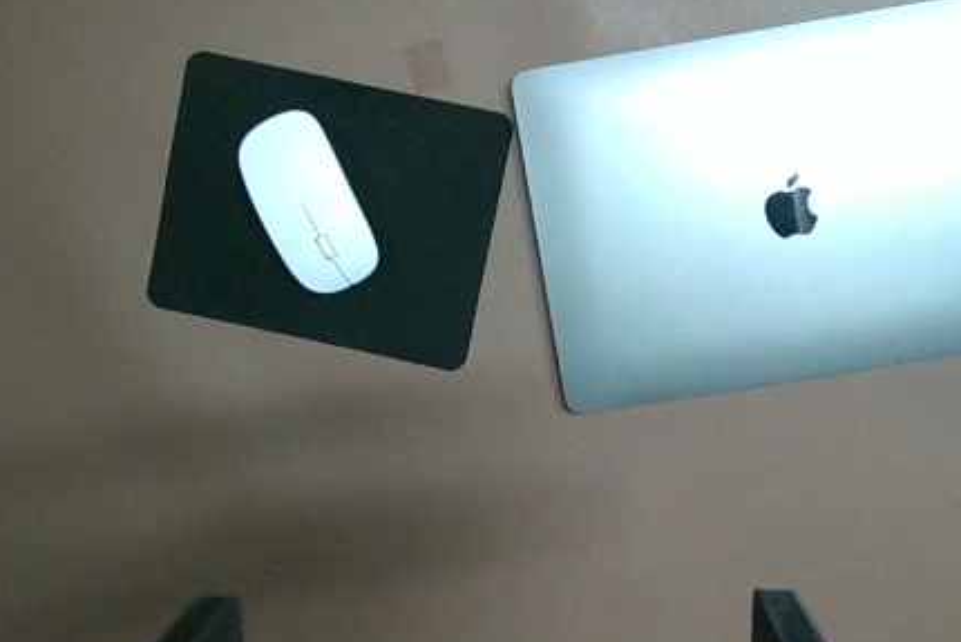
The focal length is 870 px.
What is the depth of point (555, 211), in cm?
52.7
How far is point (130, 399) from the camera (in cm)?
55.6
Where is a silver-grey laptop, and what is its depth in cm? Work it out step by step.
Location: (796, 202)
Endpoints: (762, 31), (820, 375)
Apparent size = √((820 - 762)² + (375 - 31)²) = 349 px
Real size ≈ 21.1 cm
Distance from the camera = focal length × real size / apparent size = 870 × 21.1 / 349 = 52.6 cm
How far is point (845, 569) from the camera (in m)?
0.547
